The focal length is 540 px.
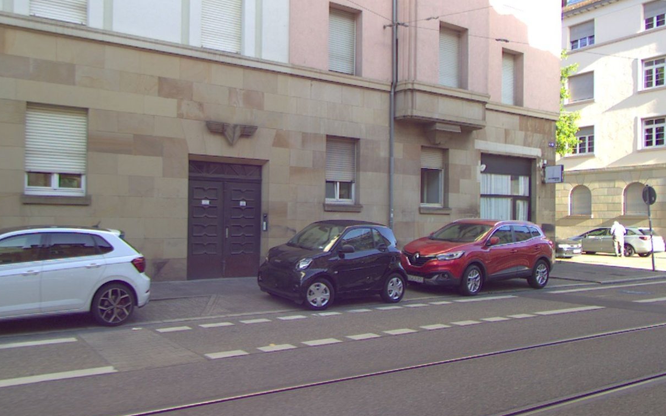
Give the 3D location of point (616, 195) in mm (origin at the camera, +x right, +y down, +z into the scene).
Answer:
(16656, -738, 34654)

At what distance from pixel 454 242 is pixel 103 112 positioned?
819cm

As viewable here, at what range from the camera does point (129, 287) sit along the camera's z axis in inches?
319

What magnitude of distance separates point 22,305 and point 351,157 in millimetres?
10298

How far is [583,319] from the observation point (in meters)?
8.96

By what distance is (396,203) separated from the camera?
16575 millimetres

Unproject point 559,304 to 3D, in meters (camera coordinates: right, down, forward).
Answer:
(4.08, 1.70, 10.47)

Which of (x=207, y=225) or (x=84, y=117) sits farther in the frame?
(x=207, y=225)

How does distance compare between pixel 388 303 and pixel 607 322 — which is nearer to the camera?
pixel 607 322

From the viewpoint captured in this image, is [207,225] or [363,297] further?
[207,225]

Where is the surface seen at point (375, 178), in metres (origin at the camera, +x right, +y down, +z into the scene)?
(1.19, -0.84, 15.99)

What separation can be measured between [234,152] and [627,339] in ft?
29.3

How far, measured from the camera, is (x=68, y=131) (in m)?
11.0

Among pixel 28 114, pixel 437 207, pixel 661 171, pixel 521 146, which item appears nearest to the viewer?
pixel 28 114

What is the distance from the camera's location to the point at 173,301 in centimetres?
955

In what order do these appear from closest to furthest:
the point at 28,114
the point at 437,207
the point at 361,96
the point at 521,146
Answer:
the point at 28,114 → the point at 361,96 → the point at 437,207 → the point at 521,146

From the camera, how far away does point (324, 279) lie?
32.5ft

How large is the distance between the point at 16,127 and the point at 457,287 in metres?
9.81

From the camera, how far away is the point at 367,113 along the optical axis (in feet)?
52.0

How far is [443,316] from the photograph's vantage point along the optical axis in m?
9.06

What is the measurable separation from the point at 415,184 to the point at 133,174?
875 centimetres

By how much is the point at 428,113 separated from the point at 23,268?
40.3 ft

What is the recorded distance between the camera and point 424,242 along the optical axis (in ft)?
41.3
